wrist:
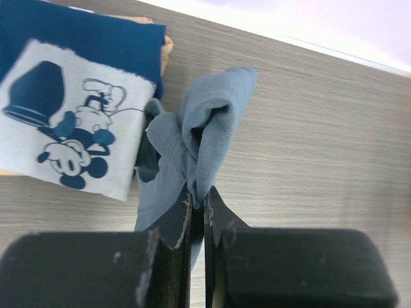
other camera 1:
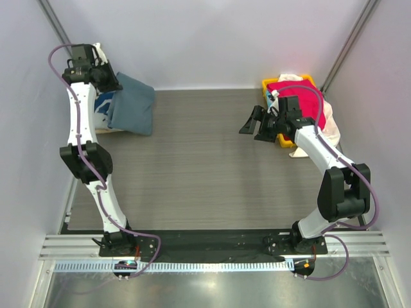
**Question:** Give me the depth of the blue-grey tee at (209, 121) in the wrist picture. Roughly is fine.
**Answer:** 5in

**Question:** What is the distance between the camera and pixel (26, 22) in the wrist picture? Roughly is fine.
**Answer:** 12in

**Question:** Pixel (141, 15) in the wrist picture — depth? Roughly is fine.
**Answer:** 15in

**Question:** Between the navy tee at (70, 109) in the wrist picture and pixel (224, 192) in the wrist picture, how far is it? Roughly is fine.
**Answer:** 10in

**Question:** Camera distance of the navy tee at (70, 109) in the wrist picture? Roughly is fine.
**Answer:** 11in

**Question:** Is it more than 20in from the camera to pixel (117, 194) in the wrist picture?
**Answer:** no

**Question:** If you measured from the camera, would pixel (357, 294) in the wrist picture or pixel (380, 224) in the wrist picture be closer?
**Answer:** pixel (357, 294) in the wrist picture

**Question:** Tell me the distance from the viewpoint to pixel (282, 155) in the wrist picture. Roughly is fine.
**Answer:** 18in

